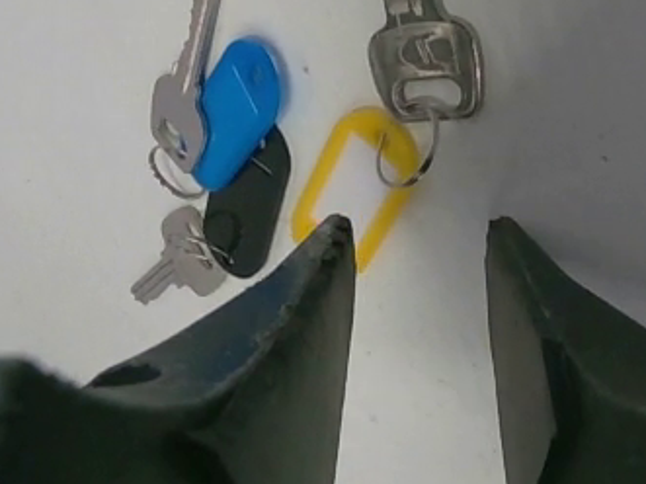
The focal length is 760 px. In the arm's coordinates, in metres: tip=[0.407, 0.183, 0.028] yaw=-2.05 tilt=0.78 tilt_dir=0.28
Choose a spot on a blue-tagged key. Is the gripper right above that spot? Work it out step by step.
Blue-tagged key: at (241, 96)
Going straight down, the gripper lands at: (449, 217)
Offset right in the picture ≈ -0.054 m
Offset up in the picture ≈ 0.018 m
Picture right, in the arm's axes = (cos(yaw), sin(yaw)) = (cos(-2.05), sin(-2.05)) = (-0.461, -0.887)
Picture up, in the arm's axes = (-sin(yaw), cos(yaw)) = (0.887, -0.461)
Move = offset right * picture right + offset up * picture up = -0.054 * (-0.461, -0.887) + 0.018 * (0.887, -0.461) = (0.041, 0.040) m
Target = tip + move = (0.407, 0.183) + (0.041, 0.040) = (0.448, 0.223) m
Distance to move = sqrt(0.041^2 + 0.040^2) = 0.057 m
Lined up (within 0.02 m)? 0.057 >= 0.02, so no
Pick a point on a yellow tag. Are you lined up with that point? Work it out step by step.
Yellow tag: at (371, 125)
Going straight down, the gripper lands at: (449, 217)
Offset right in the picture ≈ -0.019 m
Offset up in the picture ≈ 0.016 m
Picture right, in the arm's axes = (cos(yaw), sin(yaw)) = (cos(-2.05), sin(-2.05)) = (-0.461, -0.887)
Picture up, in the arm's axes = (-sin(yaw), cos(yaw)) = (0.887, -0.461)
Move = offset right * picture right + offset up * picture up = -0.019 * (-0.461, -0.887) + 0.016 * (0.887, -0.461) = (0.023, 0.009) m
Target = tip + move = (0.407, 0.183) + (0.023, 0.009) = (0.430, 0.192) m
Distance to move = sqrt(0.023^2 + 0.009^2) = 0.025 m
Lined up (within 0.02 m)? 0.025 >= 0.02, so no
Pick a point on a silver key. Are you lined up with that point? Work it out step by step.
Silver key: at (180, 129)
Going straight down, the gripper lands at: (449, 217)
Offset right in the picture ≈ -0.079 m
Offset up in the picture ≈ 0.005 m
Picture right, in the arm's axes = (cos(yaw), sin(yaw)) = (cos(-2.05), sin(-2.05)) = (-0.461, -0.887)
Picture up, in the arm's axes = (-sin(yaw), cos(yaw)) = (0.887, -0.461)
Move = offset right * picture right + offset up * picture up = -0.079 * (-0.461, -0.887) + 0.005 * (0.887, -0.461) = (0.041, 0.068) m
Target = tip + move = (0.407, 0.183) + (0.041, 0.068) = (0.448, 0.251) m
Distance to move = sqrt(0.041^2 + 0.068^2) = 0.079 m
Lined up (within 0.02 m)? 0.079 >= 0.02, so no
